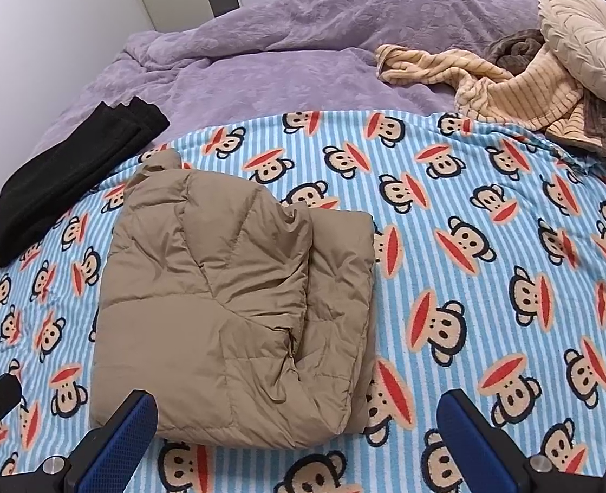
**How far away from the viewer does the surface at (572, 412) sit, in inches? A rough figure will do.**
10 inches

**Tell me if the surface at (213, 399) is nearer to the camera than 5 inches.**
no

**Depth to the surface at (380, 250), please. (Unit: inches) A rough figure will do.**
16 inches

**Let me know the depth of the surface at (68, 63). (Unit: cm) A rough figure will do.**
142 centimetres

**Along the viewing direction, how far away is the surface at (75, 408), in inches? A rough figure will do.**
13 inches

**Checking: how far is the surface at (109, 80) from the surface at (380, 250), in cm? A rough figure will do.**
106 centimetres

